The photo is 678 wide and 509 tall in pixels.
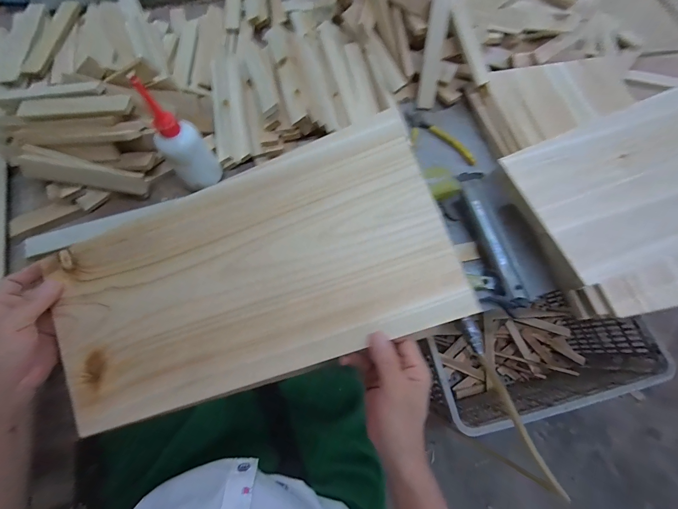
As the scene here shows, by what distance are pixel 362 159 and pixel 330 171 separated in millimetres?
38

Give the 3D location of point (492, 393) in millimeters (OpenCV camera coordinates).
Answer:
(500, 455, 929)

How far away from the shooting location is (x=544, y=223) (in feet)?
1.21

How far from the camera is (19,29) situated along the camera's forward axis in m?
0.52

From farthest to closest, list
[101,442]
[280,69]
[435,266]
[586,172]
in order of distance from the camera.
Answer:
1. [280,69]
2. [586,172]
3. [101,442]
4. [435,266]

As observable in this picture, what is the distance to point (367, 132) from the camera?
1.057 feet

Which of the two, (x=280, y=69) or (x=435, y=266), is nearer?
(x=435, y=266)

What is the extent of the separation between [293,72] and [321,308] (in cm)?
37.9

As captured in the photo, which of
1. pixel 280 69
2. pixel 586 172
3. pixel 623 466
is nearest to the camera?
pixel 586 172

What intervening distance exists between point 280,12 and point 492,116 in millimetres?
463

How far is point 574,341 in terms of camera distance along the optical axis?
99.2 centimetres

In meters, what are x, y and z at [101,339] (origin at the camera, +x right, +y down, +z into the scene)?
(-0.254, 0.091, 0.305)

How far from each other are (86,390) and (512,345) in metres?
1.12

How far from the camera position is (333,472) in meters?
0.37

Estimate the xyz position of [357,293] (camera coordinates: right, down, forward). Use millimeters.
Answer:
(19, 41, 300)

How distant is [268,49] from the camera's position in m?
0.49

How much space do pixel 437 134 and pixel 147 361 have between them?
53.4 centimetres

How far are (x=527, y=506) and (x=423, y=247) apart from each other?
1.09 m

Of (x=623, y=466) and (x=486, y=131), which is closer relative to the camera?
(x=486, y=131)

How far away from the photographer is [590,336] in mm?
937

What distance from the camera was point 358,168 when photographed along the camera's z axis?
12.35 inches

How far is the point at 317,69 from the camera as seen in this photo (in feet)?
1.54

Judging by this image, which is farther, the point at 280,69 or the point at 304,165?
the point at 280,69
